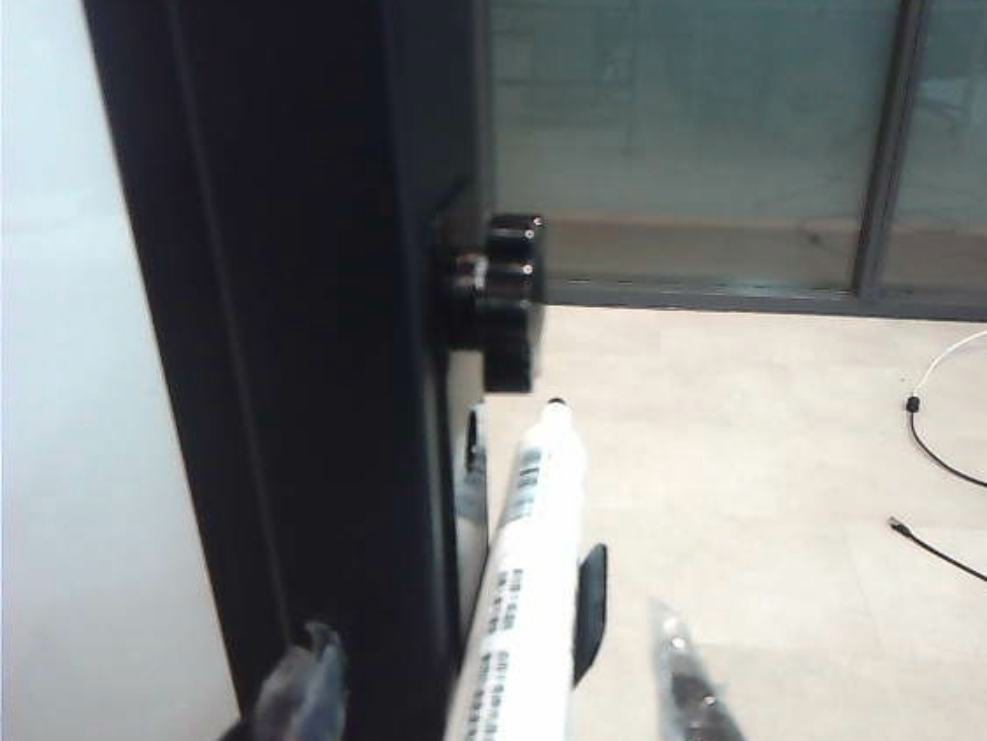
how long the black knob in real life -> Approximately 2.1 cm
Estimate the camera's range to the black knob. -> Approximately 8.9 cm
